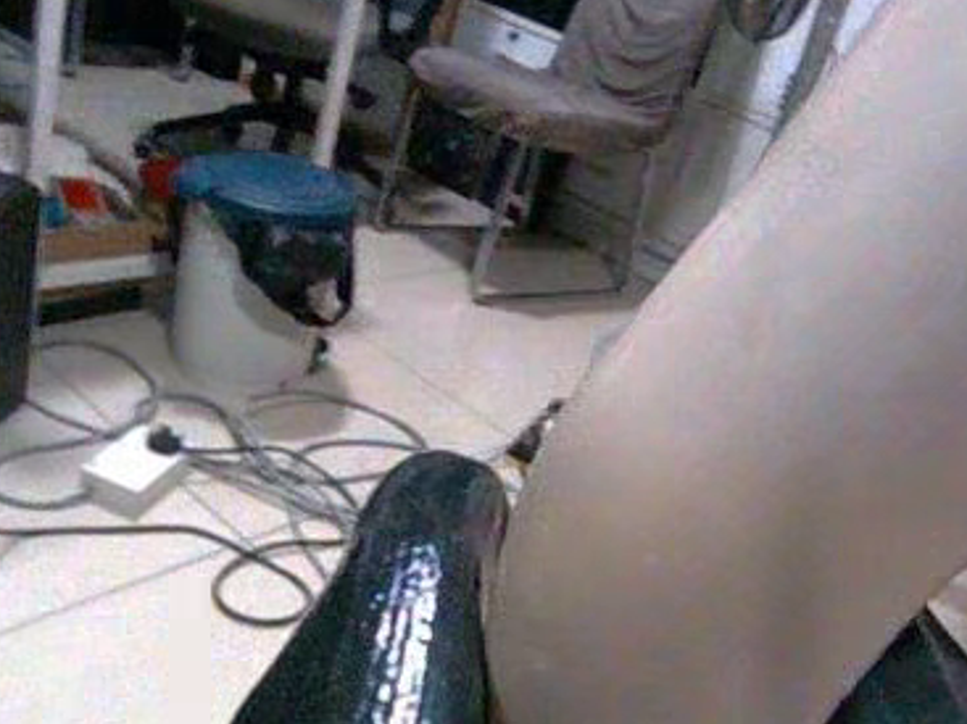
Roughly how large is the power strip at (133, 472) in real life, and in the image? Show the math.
Physical span ≈ 11.1 cm
Endpoints: (98, 501), (176, 438)
Apparent span = sqrt((176 - 98)^2 + (501 - 438)^2) = 100 px
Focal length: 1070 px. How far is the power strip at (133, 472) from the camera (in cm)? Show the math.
Depth = focal length * physical span / apparent span = 1070 * 11.1 / 100 = 118.8 cm
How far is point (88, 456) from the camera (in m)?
1.193
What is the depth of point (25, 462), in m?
1.153
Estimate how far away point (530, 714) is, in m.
0.063
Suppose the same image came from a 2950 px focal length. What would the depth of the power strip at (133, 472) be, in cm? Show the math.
Depth = focal length * physical span / apparent span = 2950 * 11.1 / 100 = 327.4 cm
